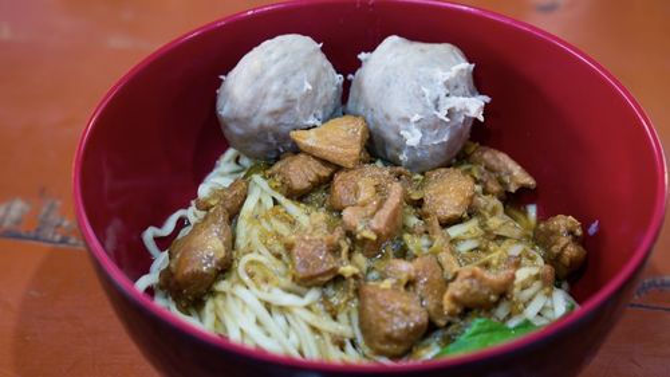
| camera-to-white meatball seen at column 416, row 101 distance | 13.0 inches |
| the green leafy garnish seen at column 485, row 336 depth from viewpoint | 11.7 inches |
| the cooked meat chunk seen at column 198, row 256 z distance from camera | 12.4 inches |
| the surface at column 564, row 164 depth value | 13.9 inches |
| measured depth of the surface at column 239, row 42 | 14.4 inches |
